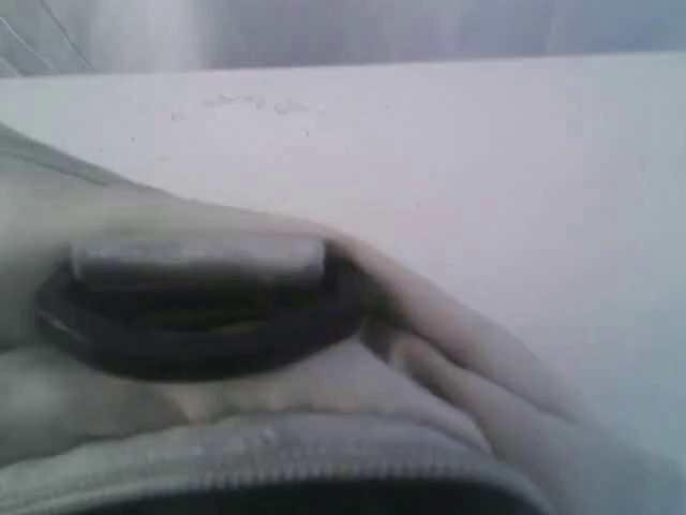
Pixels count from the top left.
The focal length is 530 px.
depth from camera for the zipper at <269, 452>
Reply in plain English.
The zipper at <269, 452> sits 7.3 cm from the camera.
Tell me how far into the scene the spot at pixel <431, 142> sits, measured from the camera. Reply in plain English.
From the viewpoint of this photo, the spot at pixel <431, 142> is 30.8 cm away.
Please report the distance between the lens and the spot at pixel <491, 91>. Reply in plain English.
From the viewpoint of this photo, the spot at pixel <491, 91> is 32.0 cm away.
Depth reading at the spot at pixel <224, 187>? Reply in plain English.
The range from the camera to the spot at pixel <224, 187> is 31.2 cm.
Which one is closer to the lens, the spot at pixel <279, 59> or the spot at pixel <328, 97>, in this image? Reply in plain English.
Comparing how far the spot at pixel <279, 59> and the spot at pixel <328, 97> are from the camera, the nearer is the spot at pixel <328, 97>.
